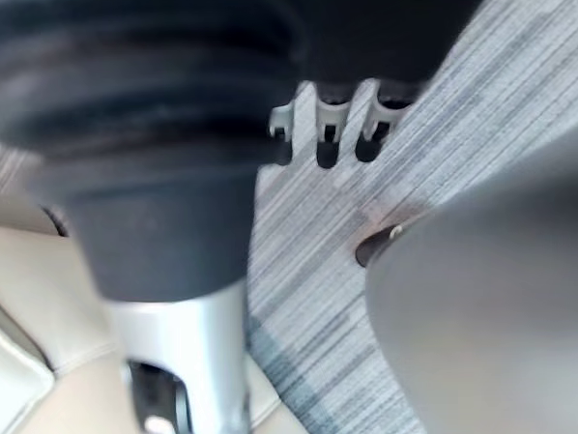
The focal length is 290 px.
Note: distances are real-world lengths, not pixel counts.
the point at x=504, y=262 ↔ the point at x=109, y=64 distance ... 132 mm
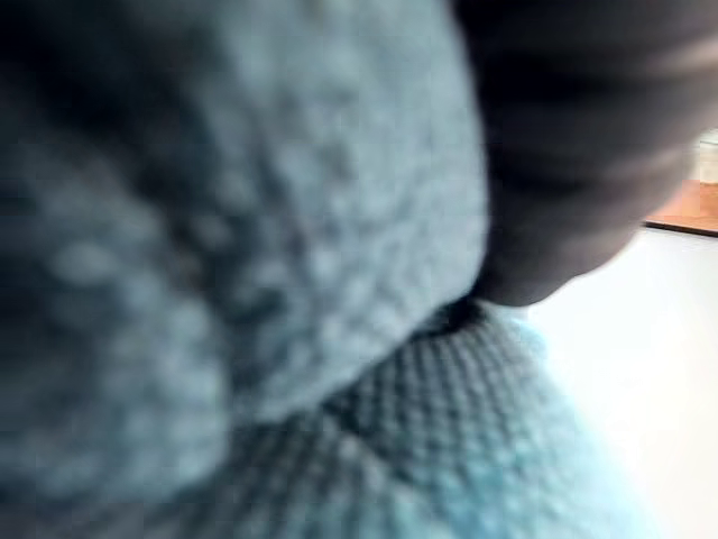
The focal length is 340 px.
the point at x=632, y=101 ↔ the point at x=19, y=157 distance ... 93 mm
